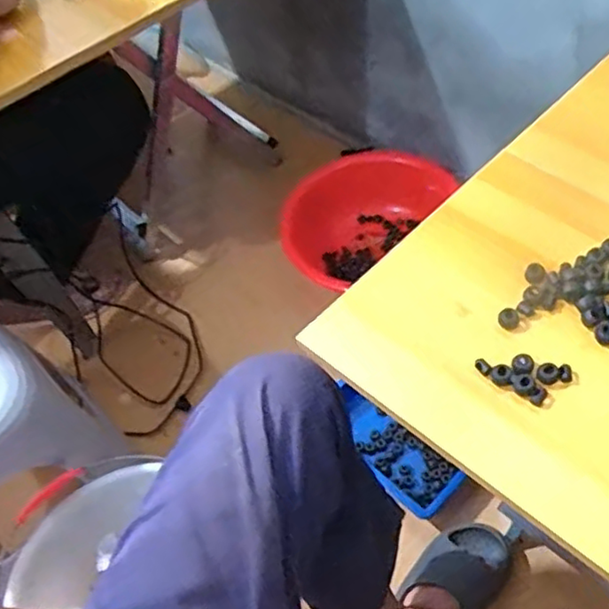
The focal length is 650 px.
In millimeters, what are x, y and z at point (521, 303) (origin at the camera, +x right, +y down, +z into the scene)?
(178, 0, 509)

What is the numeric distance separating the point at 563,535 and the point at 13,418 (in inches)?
24.47

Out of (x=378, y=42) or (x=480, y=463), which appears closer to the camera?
(x=480, y=463)

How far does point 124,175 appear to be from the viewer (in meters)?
1.078

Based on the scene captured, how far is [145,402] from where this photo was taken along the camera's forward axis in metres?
1.110

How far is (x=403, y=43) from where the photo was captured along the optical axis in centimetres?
109.5

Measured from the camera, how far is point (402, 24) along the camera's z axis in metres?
1.078

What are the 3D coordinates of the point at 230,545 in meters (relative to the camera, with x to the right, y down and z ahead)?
(-0.055, 0.188, 0.501)

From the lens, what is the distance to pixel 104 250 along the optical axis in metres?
1.148

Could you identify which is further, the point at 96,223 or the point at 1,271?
the point at 96,223

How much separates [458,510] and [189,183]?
0.909 m

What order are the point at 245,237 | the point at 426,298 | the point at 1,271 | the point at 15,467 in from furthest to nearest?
the point at 245,237 → the point at 1,271 → the point at 15,467 → the point at 426,298

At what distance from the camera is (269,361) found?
549mm

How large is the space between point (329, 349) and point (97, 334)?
0.745m

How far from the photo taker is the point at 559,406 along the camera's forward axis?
1.519 feet

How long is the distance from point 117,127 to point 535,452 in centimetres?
80.3

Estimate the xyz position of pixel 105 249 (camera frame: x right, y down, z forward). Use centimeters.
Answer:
(-31.7, -8.3, 115.0)

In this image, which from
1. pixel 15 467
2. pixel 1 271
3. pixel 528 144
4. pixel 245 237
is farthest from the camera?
pixel 245 237

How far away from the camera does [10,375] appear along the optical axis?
81.5 centimetres

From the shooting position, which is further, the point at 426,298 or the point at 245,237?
the point at 245,237

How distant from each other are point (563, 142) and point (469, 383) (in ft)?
0.958

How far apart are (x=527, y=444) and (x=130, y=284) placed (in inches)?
34.96

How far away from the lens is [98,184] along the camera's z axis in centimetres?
105.6
